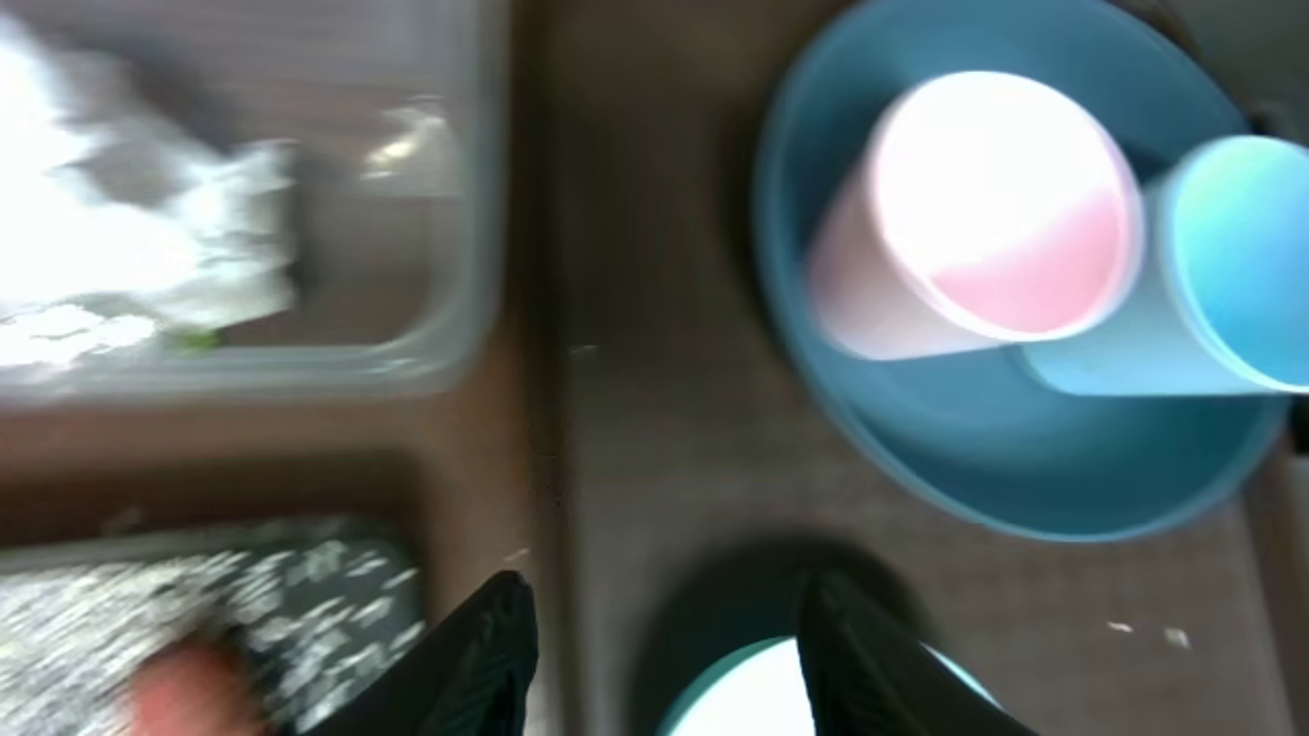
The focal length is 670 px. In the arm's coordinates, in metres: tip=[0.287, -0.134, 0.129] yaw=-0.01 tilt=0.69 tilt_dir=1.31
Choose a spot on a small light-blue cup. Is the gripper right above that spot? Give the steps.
Small light-blue cup: pixel (1207, 334)
Going straight down, the gripper lands at: (574, 546)
Error right in the picture ≈ 0.161 m
Error up in the picture ≈ 0.061 m
Picture right, in the arm's axes = (cos(yaw), sin(yaw)) = (cos(-0.01), sin(-0.01)) = (1.000, -0.010)
Picture up, in the arm's axes = (-sin(yaw), cos(yaw)) = (0.010, 1.000)
Move = error right × picture right + error up × picture up = 0.161 × (1.000, -0.010) + 0.061 × (0.010, 1.000) = (0.162, 0.059) m
Goal = tip + move = (0.287, -0.134) + (0.162, 0.059) = (0.449, -0.075) m
Distance to move = √(0.162² + 0.059²) = 0.172 m
Lined up (within 0.02 m)? 0.172 ≥ 0.02, so no
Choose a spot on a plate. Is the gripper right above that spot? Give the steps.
Plate: pixel (1070, 469)
Going straight down, the gripper lands at: (574, 546)
Error right in the picture ≈ 0.182 m
Error up in the picture ≈ 0.029 m
Picture right, in the arm's axes = (cos(yaw), sin(yaw)) = (cos(-0.01), sin(-0.01)) = (1.000, -0.010)
Picture up, in the arm's axes = (-sin(yaw), cos(yaw)) = (0.010, 1.000)
Move = error right × picture right + error up × picture up = 0.182 × (1.000, -0.010) + 0.029 × (0.010, 1.000) = (0.182, 0.027) m
Goal = tip + move = (0.287, -0.134) + (0.182, 0.027) = (0.469, -0.107) m
Distance to move = √(0.182² + 0.027²) = 0.184 m
Lined up (within 0.02 m)? 0.184 ≥ 0.02, so no
